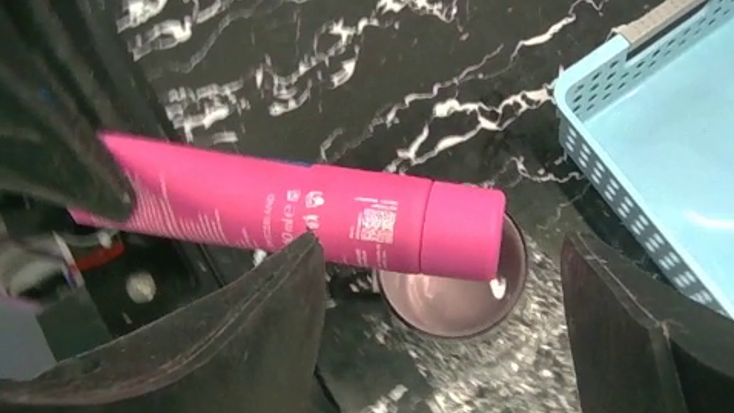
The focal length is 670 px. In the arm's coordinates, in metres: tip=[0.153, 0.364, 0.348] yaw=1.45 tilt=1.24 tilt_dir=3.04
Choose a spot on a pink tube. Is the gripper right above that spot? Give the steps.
Pink tube: at (409, 224)
Going straight down, the gripper lands at: (433, 272)
Error right in the picture ≈ -0.007 m
Error up in the picture ≈ 0.013 m
Picture right, in the arm's axes = (cos(yaw), sin(yaw)) = (cos(1.45), sin(1.45)) = (0.121, 0.993)
Picture up, in the arm's axes = (-sin(yaw), cos(yaw)) = (-0.993, 0.121)
Move = error right × picture right + error up × picture up = -0.007 × (0.121, 0.993) + 0.013 × (-0.993, 0.121) = (-0.014, -0.005) m
New position = tip + move = (0.153, 0.364) + (-0.014, -0.005) = (0.139, 0.359) m
Length of the move = √((-0.014)² + (-0.005)²) = 0.015 m
Lined up (within 0.02 m)? 0.015 < 0.02, so yes
